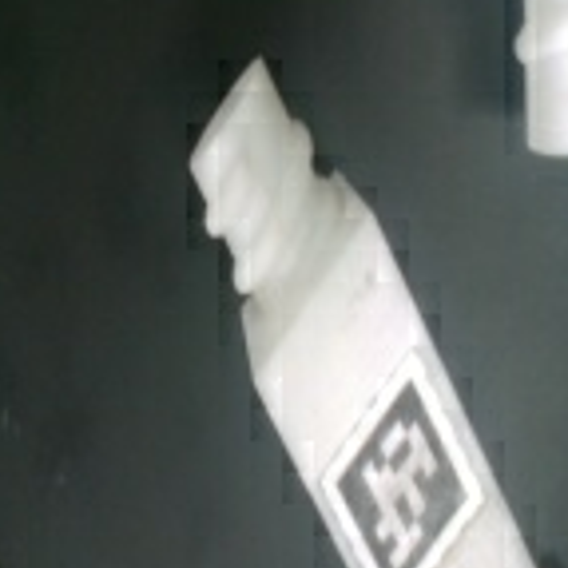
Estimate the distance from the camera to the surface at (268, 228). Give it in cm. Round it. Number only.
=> 13
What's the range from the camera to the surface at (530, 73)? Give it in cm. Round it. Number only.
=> 14
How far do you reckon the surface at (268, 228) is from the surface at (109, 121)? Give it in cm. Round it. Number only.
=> 4
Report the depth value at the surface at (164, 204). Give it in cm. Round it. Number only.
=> 15
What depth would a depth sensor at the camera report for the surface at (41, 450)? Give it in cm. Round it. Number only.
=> 15
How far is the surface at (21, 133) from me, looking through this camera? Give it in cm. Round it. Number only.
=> 14
